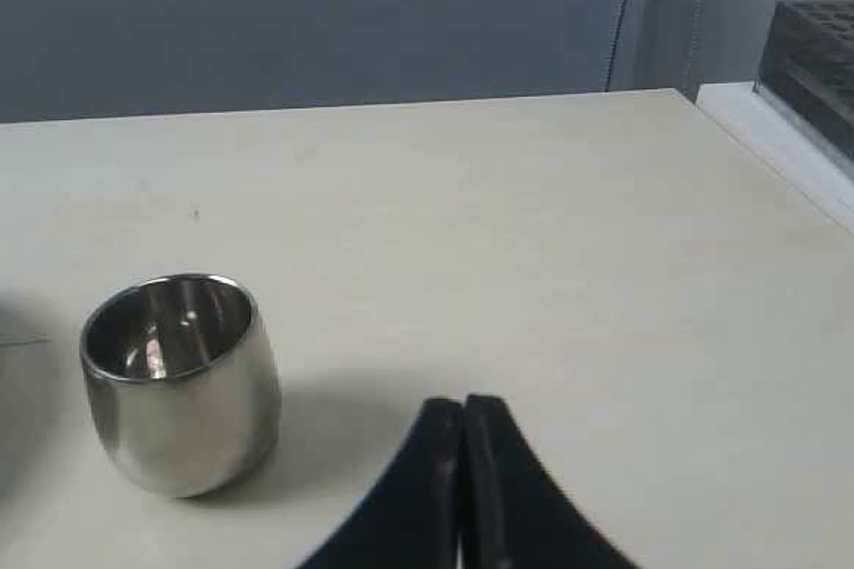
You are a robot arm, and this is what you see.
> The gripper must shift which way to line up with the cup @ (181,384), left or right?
left
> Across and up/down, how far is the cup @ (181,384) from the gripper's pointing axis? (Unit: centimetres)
left 10.4 cm, down 6.8 cm
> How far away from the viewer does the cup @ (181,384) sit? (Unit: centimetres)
27.1 cm
